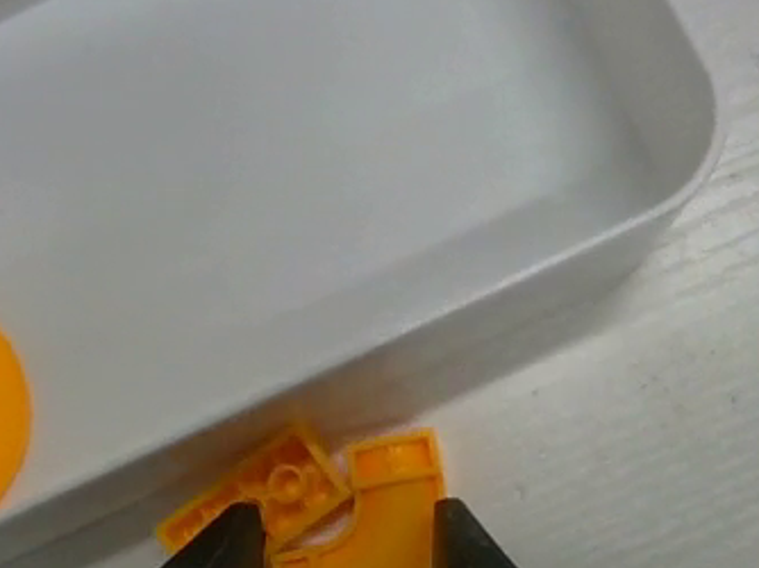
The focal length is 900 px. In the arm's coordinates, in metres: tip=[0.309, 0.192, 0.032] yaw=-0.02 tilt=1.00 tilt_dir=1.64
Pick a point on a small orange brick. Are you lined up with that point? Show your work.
Small orange brick: at (273, 487)
Where the gripper would land if lowered vertically: (348, 522)
Gap right in the picture ≈ -0.012 m
Gap up in the picture ≈ 0.006 m
Picture right, in the arm's axes = (cos(yaw), sin(yaw)) = (cos(-0.02), sin(-0.02)) = (1.000, -0.020)
Picture up, in the arm's axes = (-sin(yaw), cos(yaw)) = (0.020, 1.000)
Move = gap right × picture right + gap up × picture up = -0.012 × (1.000, -0.020) + 0.006 × (0.020, 1.000) = (-0.012, 0.006) m
New position = tip + move = (0.309, 0.192) + (-0.012, 0.006) = (0.297, 0.198) m
Length of the move = √((-0.012)² + 0.006²) = 0.013 m
Lined up (within 0.02 m)? 0.013 < 0.02, so yes
